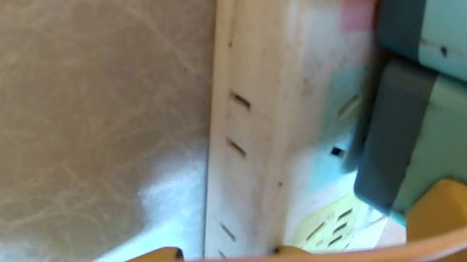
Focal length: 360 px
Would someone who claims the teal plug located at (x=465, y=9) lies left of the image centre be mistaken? yes
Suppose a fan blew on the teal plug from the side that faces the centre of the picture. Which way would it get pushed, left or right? right
